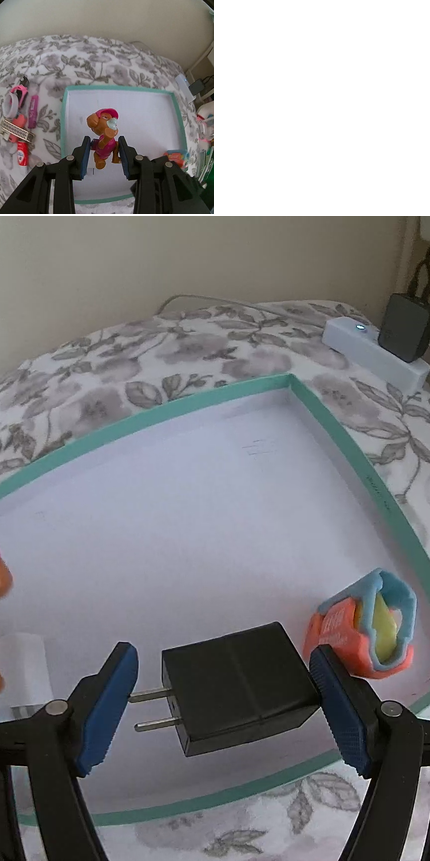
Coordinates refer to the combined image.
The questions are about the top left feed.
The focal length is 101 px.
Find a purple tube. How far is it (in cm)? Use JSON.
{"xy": [33, 113], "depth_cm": 18.5}
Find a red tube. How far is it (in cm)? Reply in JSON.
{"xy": [22, 155], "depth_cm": 14.4}
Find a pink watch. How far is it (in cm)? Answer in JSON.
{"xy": [19, 94], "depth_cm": 18.0}
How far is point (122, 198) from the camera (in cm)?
13.6
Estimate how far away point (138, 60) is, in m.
0.31
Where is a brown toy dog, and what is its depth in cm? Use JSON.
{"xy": [103, 128], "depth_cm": 11.2}
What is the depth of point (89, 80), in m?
0.23
